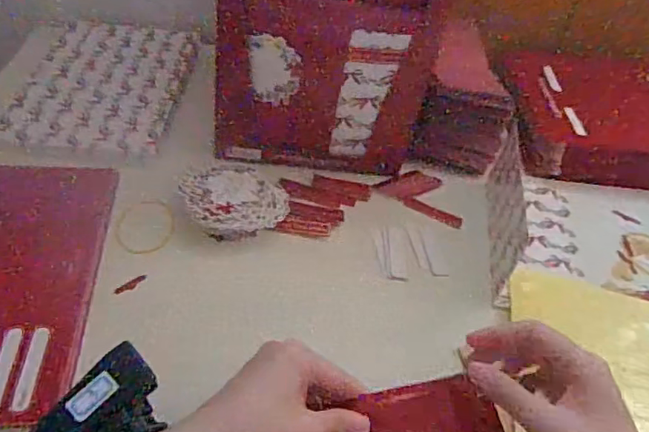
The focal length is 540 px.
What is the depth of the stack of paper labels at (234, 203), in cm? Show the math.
Edges: (180, 197), (289, 197)
Real size ~ 10.3 cm
Apparent size = 289 - 180 = 109 px
Distance from the camera = focal length * real size / apparent size = 540 * 10.3 / 109 = 51.0 cm
